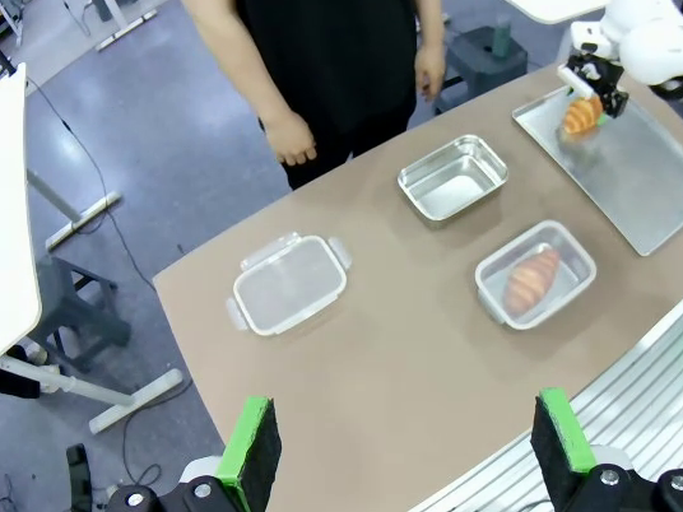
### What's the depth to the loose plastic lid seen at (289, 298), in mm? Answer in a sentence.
Looking through the camera, the loose plastic lid seen at (289, 298) is about 780 millimetres away.

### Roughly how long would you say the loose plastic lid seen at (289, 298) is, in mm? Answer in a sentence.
The object referred to as the loose plastic lid seen at (289, 298) is roughly 226 millimetres long.

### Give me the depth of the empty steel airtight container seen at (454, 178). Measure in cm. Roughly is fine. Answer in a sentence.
The z-distance from the camera to the empty steel airtight container seen at (454, 178) is 88 centimetres.

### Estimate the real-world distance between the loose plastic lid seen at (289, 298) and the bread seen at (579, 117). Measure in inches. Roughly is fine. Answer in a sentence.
The distance from the loose plastic lid seen at (289, 298) to the bread seen at (579, 117) is 27 inches.

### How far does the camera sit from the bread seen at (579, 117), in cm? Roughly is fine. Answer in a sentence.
The z-distance from the camera to the bread seen at (579, 117) is 89 centimetres.

